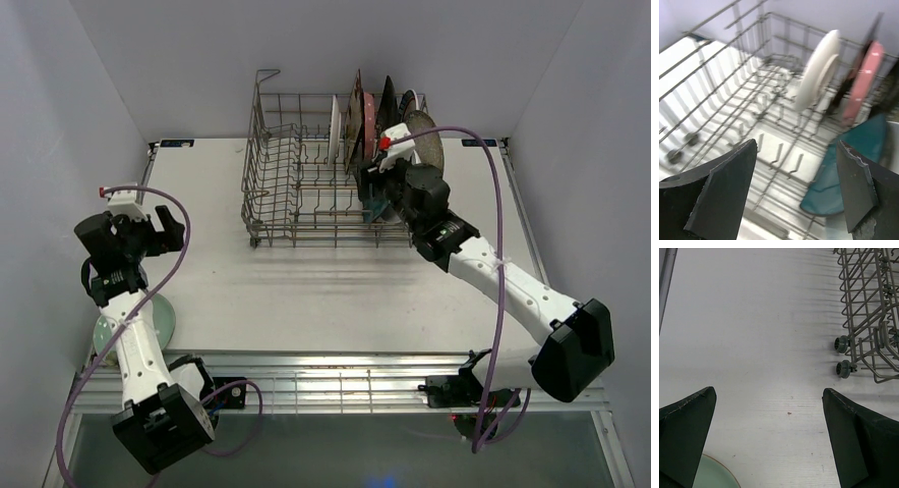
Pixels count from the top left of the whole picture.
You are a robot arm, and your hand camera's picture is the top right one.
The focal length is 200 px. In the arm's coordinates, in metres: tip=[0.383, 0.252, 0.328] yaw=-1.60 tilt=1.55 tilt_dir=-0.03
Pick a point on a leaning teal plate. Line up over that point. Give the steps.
Leaning teal plate: at (826, 184)
Where the gripper would land: (788, 224)
Offset right in the picture ~ 0.068 m
Offset up in the picture ~ 0.060 m
Picture right, in the arm's axes = (cos(yaw), sin(yaw)) = (cos(-1.60), sin(-1.60)) = (-0.029, -1.000)
Picture up, in the arm's axes = (-sin(yaw), cos(yaw)) = (1.000, -0.029)
Move = offset right * picture right + offset up * picture up = 0.068 * (-0.029, -1.000) + 0.060 * (1.000, -0.029) = (0.058, -0.070) m
Goal = tip + move = (0.383, 0.252) + (0.058, -0.070) = (0.441, 0.182) m
Length of the move = sqrt(0.058**2 + (-0.070)**2) = 0.091 m
Lined up to begin with (within 0.02 m)? 0.091 >= 0.02, so no
